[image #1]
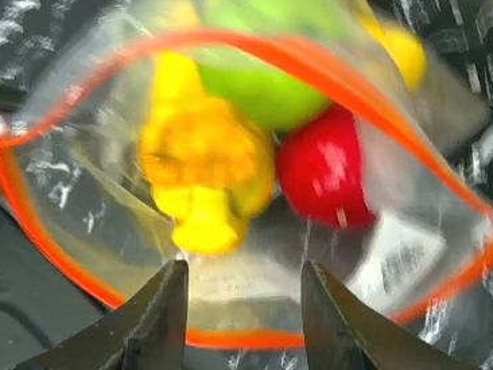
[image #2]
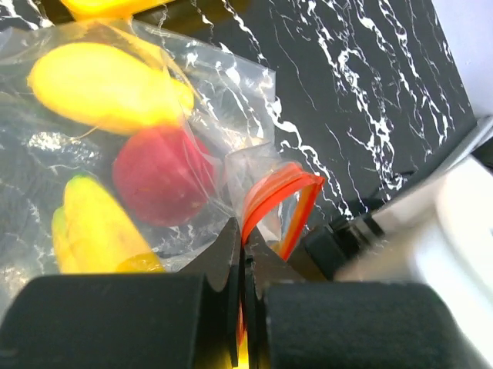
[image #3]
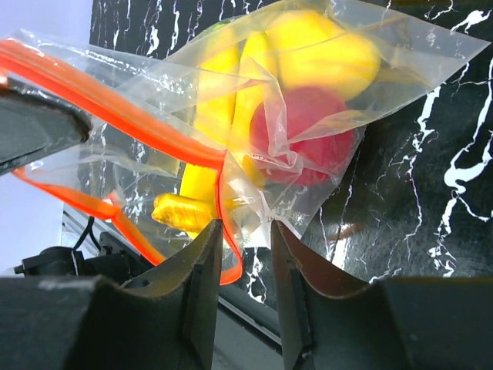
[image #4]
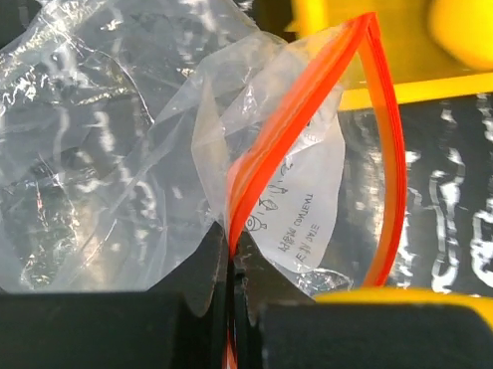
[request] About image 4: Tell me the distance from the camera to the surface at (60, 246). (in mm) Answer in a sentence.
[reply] The camera is separated from the surface at (60, 246) by 271 mm.
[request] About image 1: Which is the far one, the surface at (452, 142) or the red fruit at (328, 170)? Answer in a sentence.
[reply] Between the red fruit at (328, 170) and the surface at (452, 142), the one that lies farther from the camera is the surface at (452, 142).
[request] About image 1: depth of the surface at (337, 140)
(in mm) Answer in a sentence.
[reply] The camera sees the surface at (337, 140) at a depth of 293 mm.
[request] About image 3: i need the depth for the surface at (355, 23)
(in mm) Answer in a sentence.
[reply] The surface at (355, 23) has a depth from the camera of 247 mm.
